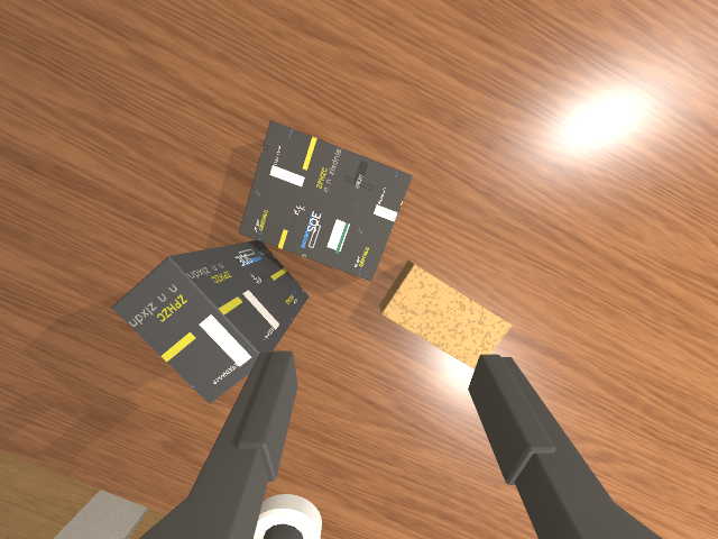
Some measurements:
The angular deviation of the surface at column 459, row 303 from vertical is 90 deg.
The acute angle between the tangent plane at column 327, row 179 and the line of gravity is 90 deg.
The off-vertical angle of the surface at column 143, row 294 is 90 deg.
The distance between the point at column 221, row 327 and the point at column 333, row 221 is 128 mm.
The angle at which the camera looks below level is 80 deg.
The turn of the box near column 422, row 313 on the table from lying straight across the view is 32 deg.
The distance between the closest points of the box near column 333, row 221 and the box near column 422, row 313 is 27 mm.
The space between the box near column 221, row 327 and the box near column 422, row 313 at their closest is 77 mm.
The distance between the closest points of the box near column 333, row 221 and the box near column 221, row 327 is 5 mm.
